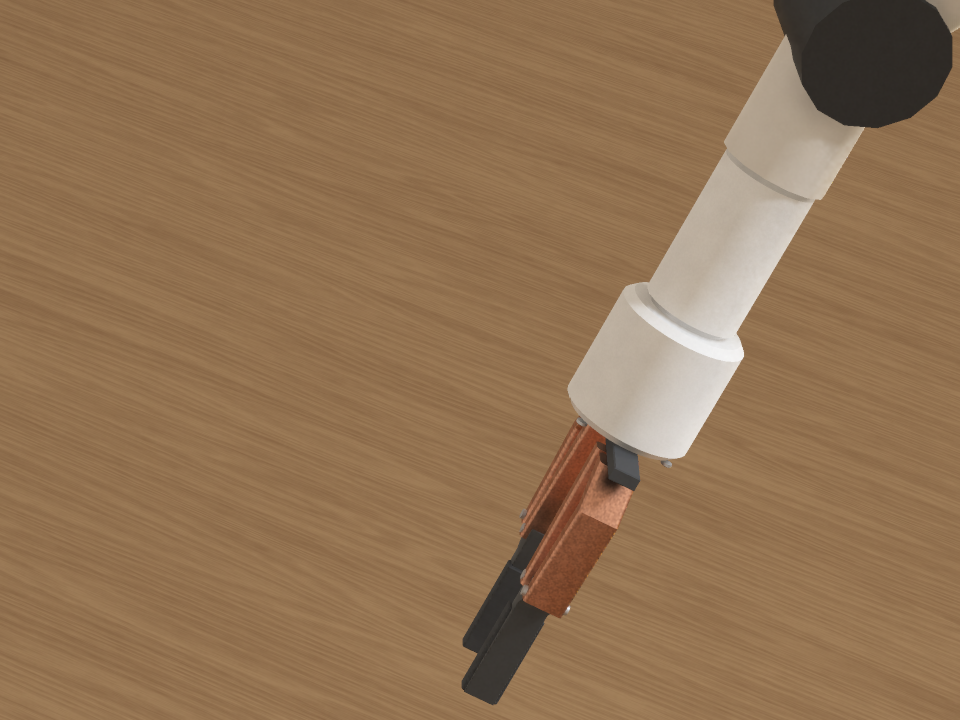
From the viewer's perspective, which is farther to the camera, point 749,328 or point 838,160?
point 749,328

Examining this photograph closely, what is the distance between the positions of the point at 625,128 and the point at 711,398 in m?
3.102

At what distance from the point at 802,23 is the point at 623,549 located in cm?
236.4

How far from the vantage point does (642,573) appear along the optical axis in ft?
11.661

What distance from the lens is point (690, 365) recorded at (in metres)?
1.297

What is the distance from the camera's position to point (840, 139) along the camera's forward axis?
1.271 m

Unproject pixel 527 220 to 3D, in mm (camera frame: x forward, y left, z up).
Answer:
(4155, -62, 182)

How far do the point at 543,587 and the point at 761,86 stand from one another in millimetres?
225

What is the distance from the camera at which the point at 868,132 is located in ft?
14.708

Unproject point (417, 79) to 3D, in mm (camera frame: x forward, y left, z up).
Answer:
(4430, 87, 390)

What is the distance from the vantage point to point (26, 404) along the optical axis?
3660 mm

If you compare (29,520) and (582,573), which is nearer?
(582,573)

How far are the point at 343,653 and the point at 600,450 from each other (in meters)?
2.075

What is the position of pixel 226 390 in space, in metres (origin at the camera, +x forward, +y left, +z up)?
(3.739, 0.297, -0.036)

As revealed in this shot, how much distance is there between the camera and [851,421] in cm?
386.7

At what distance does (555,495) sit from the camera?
137.0 cm

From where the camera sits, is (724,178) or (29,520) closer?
(724,178)

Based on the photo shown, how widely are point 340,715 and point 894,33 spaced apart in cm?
212.3

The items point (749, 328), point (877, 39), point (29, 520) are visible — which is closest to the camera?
point (877, 39)

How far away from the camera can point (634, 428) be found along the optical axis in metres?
1.307

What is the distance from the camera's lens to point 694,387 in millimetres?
1303

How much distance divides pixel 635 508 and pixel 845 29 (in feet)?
7.997

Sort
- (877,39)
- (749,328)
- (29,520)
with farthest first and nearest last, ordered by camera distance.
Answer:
(749,328) → (29,520) → (877,39)
